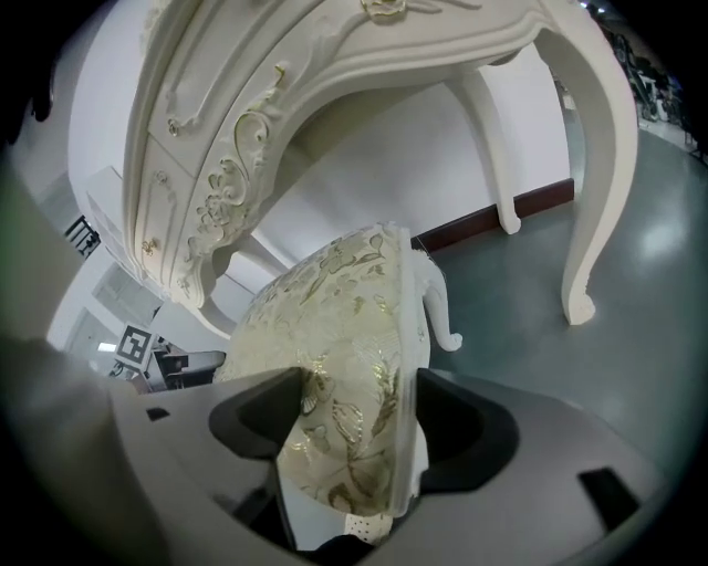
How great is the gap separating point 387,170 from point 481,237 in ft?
1.410

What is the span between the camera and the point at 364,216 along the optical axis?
2.064ft

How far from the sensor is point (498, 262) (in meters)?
0.451

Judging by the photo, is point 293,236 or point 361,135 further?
point 293,236

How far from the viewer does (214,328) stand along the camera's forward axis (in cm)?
44.1

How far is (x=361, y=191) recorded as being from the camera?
0.553m

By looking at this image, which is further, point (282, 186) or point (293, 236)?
point (293, 236)

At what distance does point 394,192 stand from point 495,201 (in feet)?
1.265

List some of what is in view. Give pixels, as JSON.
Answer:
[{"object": "stool", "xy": [331, 297]}, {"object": "apron", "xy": [239, 154]}]

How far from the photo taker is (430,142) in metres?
0.391

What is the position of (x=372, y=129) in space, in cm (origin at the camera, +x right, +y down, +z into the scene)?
(4.7, -46.2, 38.8)

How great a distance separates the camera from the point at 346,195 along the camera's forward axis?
0.569 metres

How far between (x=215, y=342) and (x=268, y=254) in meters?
0.854

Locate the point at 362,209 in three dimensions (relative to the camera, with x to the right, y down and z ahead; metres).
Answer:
(0.022, -0.291, 0.608)

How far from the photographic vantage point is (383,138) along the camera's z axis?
1.333ft

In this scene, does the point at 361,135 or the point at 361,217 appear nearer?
the point at 361,135

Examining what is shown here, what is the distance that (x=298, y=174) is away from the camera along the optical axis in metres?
0.465

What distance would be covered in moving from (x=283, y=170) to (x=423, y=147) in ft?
1.463
